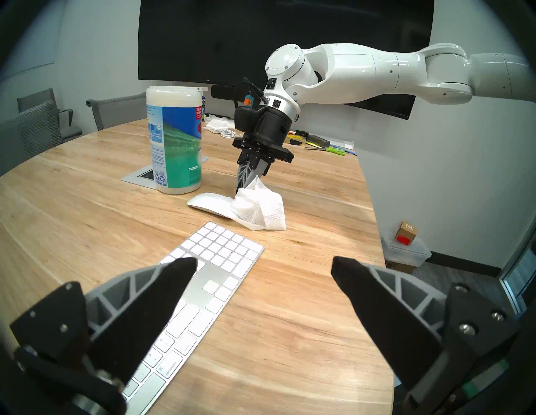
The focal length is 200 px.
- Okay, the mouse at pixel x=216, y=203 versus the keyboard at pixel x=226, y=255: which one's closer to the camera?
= keyboard
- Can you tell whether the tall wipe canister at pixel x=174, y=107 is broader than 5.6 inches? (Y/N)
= N.
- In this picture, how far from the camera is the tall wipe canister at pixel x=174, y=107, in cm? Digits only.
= 34.4
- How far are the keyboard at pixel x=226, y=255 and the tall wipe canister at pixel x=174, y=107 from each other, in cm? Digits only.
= 27.5
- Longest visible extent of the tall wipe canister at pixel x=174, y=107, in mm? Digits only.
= 213
